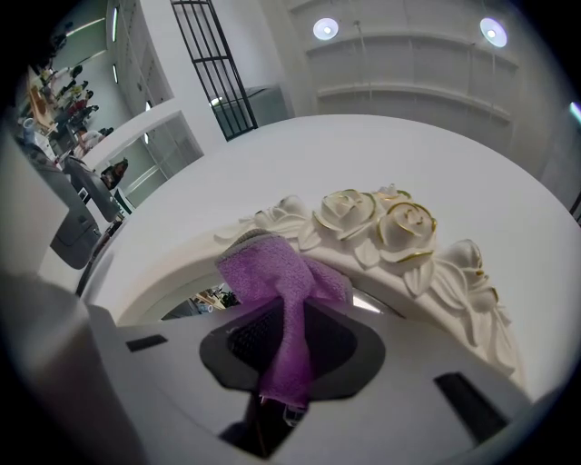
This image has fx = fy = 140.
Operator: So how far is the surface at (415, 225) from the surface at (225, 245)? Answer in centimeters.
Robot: 17.4 centimeters
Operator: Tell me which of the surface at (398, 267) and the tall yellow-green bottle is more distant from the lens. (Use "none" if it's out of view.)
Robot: none
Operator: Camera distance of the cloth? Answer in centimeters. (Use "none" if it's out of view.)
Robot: 10.6 centimeters
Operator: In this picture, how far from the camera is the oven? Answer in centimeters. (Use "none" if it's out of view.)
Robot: none
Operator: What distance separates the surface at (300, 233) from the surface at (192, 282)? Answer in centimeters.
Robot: 16.7 centimeters
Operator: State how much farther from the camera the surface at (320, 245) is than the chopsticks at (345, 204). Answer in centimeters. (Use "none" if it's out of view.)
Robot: none
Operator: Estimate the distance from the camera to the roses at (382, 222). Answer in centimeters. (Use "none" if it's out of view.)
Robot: 9.0 centimeters
